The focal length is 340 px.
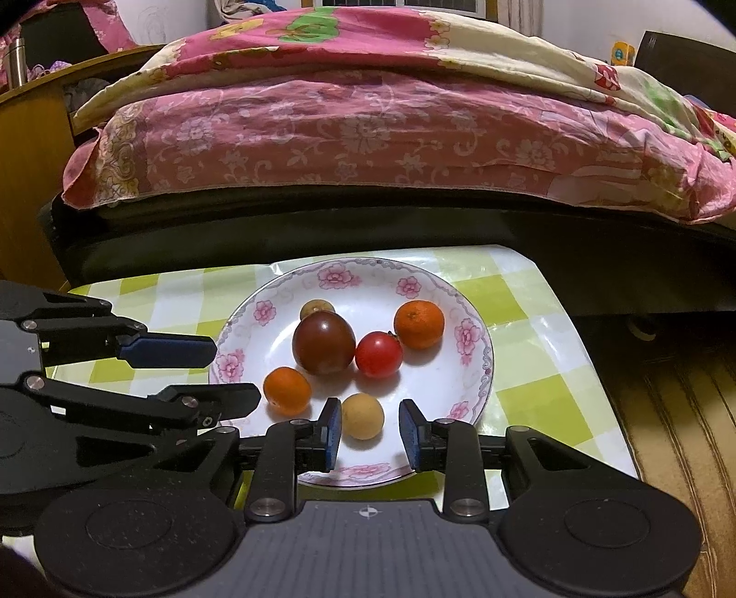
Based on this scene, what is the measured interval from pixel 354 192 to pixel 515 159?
157mm

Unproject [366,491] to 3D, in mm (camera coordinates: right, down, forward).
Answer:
(-3, 95, 179)

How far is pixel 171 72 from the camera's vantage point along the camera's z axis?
0.245 metres

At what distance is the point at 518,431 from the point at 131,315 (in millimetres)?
341

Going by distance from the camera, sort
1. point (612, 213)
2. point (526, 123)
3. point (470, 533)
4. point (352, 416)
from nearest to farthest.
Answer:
point (470, 533)
point (352, 416)
point (526, 123)
point (612, 213)

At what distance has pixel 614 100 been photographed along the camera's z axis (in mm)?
257

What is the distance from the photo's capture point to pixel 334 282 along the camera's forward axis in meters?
0.274

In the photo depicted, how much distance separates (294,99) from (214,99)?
3.27 inches

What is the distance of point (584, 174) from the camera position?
0.892 feet

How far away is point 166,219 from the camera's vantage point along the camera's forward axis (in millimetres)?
303

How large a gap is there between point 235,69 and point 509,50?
29.1cm

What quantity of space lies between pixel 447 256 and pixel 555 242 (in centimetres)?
13.1

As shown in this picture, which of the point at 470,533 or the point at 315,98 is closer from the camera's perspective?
the point at 470,533

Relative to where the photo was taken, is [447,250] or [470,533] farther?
[447,250]

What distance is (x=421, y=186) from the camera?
291 millimetres

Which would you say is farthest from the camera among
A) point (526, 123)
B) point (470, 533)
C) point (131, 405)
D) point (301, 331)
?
point (526, 123)

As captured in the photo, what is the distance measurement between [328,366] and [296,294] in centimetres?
8.1

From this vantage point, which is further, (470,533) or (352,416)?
(352,416)

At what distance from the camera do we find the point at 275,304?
0.842 ft

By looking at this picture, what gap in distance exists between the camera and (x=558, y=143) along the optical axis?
10.13 inches

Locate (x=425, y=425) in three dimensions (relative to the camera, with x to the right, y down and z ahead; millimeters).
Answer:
(18, 34, 110)

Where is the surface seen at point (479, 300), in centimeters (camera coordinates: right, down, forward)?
(9.1, -2.1, 27.7)

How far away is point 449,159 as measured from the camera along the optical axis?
27.9cm
